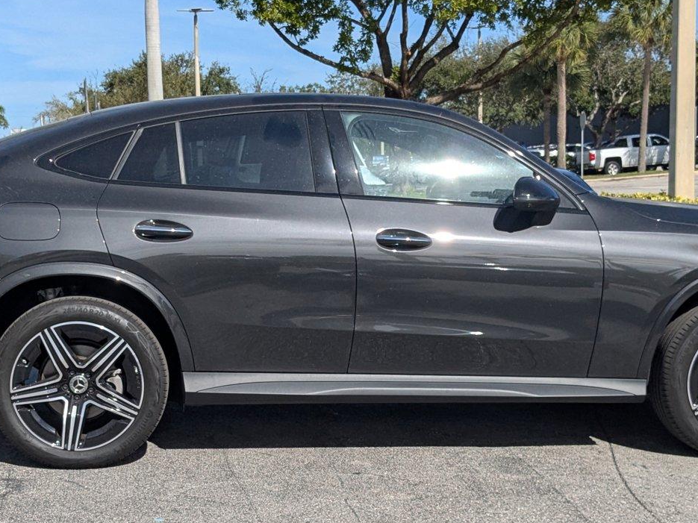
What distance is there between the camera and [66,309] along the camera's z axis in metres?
4.53

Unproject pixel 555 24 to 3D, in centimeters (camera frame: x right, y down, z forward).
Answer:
(514, -590, 2661)

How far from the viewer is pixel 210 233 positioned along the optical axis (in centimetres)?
457

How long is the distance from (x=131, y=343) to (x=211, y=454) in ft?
2.39

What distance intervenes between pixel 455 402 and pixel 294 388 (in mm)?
725

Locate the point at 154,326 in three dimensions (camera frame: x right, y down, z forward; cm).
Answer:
(-88, 29, 474)

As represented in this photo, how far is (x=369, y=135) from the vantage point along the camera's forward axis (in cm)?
485

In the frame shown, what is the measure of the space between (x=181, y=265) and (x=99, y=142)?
71cm

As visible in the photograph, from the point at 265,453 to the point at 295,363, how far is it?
56 centimetres

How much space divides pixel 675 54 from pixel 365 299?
11054mm

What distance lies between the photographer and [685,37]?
14.2 m

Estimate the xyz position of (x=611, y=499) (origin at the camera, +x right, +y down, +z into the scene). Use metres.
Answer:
(1.07, 0.97, 4.28)

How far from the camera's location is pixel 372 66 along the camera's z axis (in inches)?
1086

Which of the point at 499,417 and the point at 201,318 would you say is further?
the point at 499,417

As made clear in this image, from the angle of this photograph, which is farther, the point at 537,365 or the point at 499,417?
the point at 499,417

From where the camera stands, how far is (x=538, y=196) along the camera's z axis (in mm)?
4575

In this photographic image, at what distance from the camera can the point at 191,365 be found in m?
4.61

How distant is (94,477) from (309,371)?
1052mm

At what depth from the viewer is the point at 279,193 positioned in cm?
471

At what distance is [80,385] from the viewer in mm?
4562
